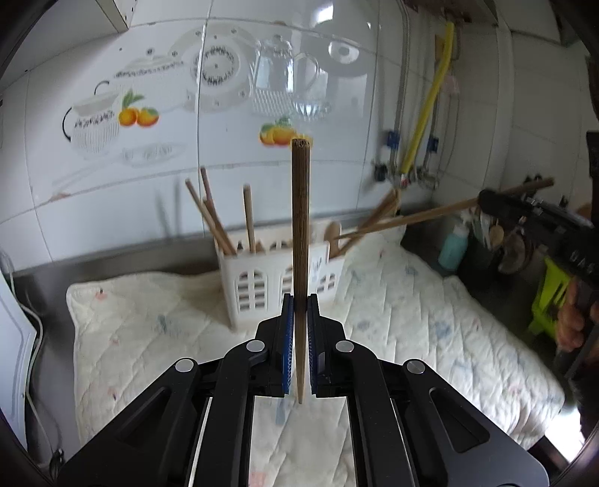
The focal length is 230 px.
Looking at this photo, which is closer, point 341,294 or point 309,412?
point 309,412

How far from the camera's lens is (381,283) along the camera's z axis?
46.9 cm

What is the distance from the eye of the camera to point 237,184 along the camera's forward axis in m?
0.364

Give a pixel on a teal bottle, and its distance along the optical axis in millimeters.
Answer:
(453, 247), 518 millimeters

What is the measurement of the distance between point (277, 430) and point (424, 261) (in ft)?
1.749

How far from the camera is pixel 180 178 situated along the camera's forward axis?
311mm

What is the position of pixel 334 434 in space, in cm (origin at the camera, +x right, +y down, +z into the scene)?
(3.9, 22.9, 20.3)

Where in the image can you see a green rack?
(550, 292)

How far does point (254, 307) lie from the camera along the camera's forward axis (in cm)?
32.0

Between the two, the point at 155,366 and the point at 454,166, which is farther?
the point at 454,166

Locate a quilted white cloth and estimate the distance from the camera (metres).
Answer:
(412,318), 0.378 metres

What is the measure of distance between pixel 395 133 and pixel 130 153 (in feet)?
1.594

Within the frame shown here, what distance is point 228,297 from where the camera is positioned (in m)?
0.300

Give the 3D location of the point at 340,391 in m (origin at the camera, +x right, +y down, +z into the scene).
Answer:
(0.013, 0.049, 0.064)

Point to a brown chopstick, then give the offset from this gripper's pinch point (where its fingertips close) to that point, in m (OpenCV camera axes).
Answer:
(300, 225), offset (0.000, -0.042, -0.031)

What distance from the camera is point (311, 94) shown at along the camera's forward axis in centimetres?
33.8

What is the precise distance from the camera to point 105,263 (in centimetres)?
28.3

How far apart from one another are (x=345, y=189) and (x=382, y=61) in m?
0.303

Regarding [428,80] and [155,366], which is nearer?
[155,366]

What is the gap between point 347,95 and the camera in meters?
0.365

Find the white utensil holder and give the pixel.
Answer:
(262,285)

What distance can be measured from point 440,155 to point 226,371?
0.748 meters
